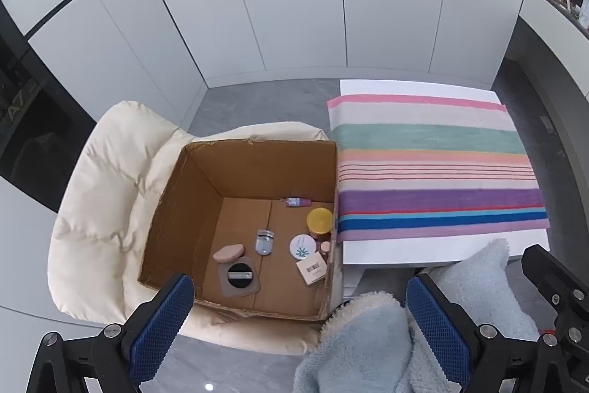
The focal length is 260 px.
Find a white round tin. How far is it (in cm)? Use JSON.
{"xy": [302, 247], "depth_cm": 51.0}
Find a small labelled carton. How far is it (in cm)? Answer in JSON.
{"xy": [312, 270], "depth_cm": 50.2}
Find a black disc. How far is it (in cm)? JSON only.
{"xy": [239, 282], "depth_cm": 50.2}
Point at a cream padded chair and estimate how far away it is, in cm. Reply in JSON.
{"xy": [103, 187], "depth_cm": 44.5}
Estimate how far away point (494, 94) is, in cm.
62.5
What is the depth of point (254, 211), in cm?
61.3
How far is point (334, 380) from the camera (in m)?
0.327
